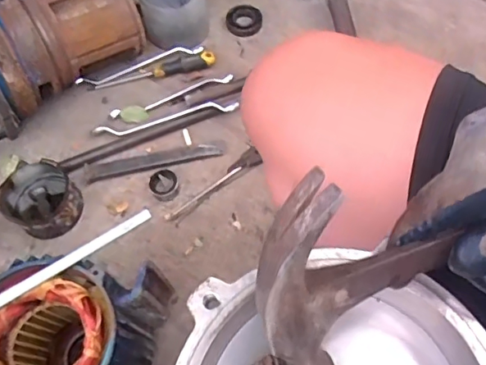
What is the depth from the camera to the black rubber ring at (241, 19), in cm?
103.0
